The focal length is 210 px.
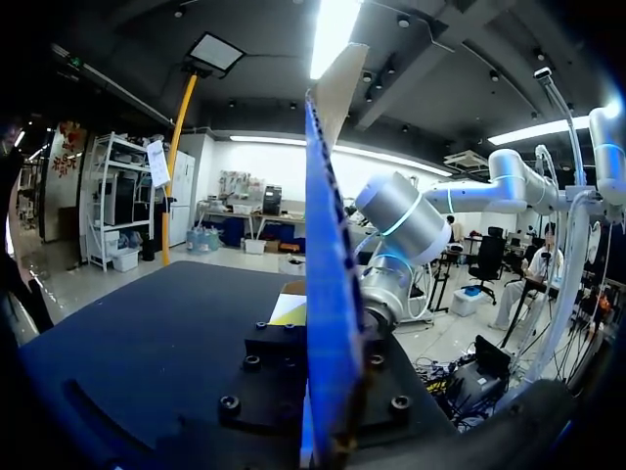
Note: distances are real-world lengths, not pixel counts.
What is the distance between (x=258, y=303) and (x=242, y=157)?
4.75m

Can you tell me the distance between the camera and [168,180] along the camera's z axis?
778mm

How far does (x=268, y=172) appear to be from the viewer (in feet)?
15.00

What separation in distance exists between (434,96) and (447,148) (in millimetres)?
2331

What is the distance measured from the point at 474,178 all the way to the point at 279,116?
226.46 inches

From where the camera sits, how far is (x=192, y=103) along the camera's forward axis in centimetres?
346.2

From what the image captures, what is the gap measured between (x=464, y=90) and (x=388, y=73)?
138.6 cm

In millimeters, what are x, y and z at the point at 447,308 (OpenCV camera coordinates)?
(1586, 948, 1964)

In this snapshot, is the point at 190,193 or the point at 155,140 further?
the point at 190,193

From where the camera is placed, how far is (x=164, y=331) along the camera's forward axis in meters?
0.27

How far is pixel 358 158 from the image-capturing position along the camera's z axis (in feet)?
15.62

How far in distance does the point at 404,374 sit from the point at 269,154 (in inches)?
193.28

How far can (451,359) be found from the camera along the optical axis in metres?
1.11

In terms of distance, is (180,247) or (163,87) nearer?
(163,87)

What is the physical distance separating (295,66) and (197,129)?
9.369ft

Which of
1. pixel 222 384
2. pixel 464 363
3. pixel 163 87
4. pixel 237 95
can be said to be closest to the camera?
pixel 222 384

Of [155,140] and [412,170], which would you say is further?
[412,170]

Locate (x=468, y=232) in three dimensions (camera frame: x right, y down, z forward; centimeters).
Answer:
(426.5, 8.6, 459.9)

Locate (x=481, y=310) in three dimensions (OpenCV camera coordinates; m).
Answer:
(2.203, 1.074, 1.899)

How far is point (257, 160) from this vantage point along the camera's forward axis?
14.927 feet

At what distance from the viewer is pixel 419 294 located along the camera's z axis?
5.609ft

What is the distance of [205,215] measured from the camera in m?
4.25

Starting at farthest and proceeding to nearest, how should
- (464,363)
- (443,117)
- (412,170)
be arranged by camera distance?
1. (412,170)
2. (443,117)
3. (464,363)
